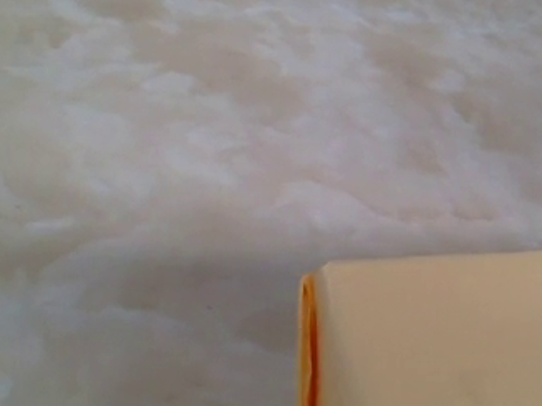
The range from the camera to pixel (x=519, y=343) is 2.6 inches.
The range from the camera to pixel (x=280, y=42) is 11.9 inches.
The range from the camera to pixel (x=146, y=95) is 10.1 inches.
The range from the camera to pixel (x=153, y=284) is 7.7 inches.
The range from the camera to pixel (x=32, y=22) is 10.7 inches.
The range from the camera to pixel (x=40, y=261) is 7.6 inches.
